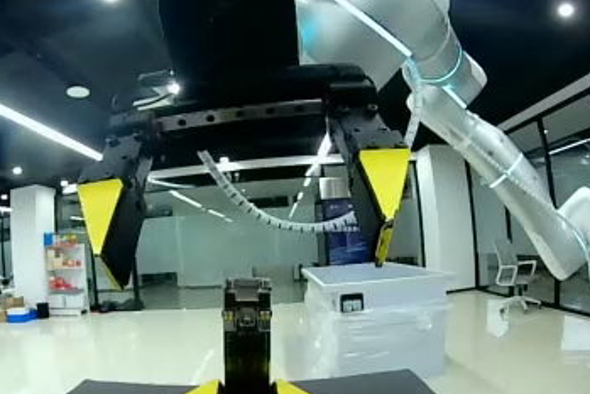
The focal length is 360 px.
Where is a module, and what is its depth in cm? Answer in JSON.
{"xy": [249, 335], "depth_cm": 10.1}
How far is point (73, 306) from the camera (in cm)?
559.4
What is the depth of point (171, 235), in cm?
561.4
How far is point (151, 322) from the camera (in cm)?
496.9
